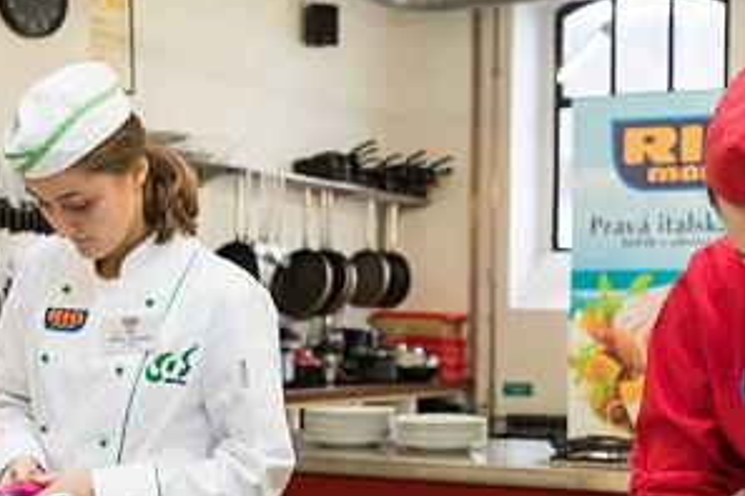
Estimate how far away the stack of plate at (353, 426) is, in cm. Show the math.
Endpoints: (301, 424), (391, 426)
Real size ~ 28.2 cm
Apparent size = sqrt((391 - 301)**2 + (426 - 424)**2) = 90 px
Focal length ~ 1360 px
Depth = focal length * real size / apparent size = 1360 * 28.2 / 90 = 426.1 cm
